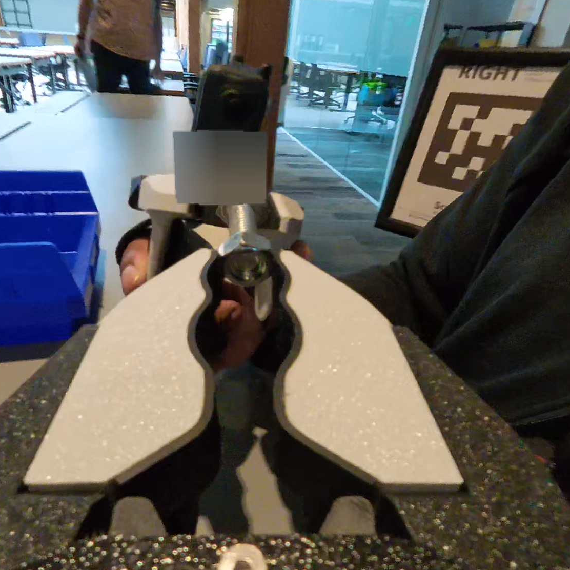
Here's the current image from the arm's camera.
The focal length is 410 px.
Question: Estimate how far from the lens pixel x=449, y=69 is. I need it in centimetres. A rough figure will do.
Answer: Depth: 72 centimetres.

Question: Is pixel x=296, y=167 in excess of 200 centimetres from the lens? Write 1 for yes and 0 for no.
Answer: 1

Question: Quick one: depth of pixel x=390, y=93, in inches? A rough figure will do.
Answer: Maybe 159 inches.

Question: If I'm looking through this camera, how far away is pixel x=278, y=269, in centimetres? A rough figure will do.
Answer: Roughly 12 centimetres from the viewpoint.

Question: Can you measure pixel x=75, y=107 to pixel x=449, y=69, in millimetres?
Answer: Roughly 1675 millimetres in a straight line.

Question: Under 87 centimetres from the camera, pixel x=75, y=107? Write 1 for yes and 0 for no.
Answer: 0

